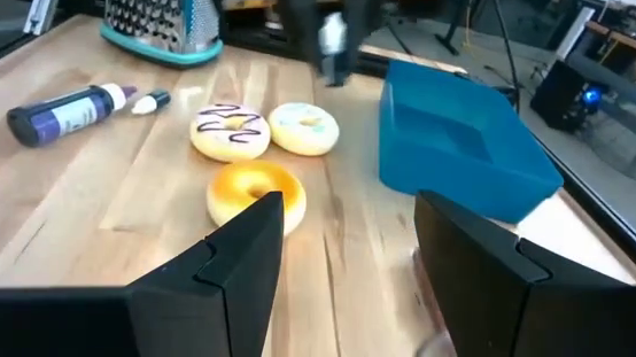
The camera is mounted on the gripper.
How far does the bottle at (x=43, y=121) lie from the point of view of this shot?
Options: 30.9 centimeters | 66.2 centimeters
30.9 centimeters
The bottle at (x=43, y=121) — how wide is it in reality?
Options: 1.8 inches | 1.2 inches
1.2 inches
